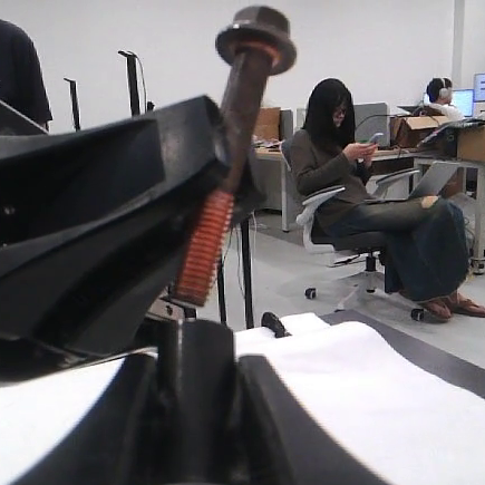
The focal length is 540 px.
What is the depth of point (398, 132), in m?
3.633
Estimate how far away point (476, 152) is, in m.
3.296
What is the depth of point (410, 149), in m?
3.565
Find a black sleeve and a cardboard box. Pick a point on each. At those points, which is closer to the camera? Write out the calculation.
Black sleeve: pixel (32, 100), depth ≈ 125.1 cm
Cardboard box: pixel (268, 119), depth ≈ 507.5 cm
Depths: 125.1 < 507.5
Closer to the camera: black sleeve
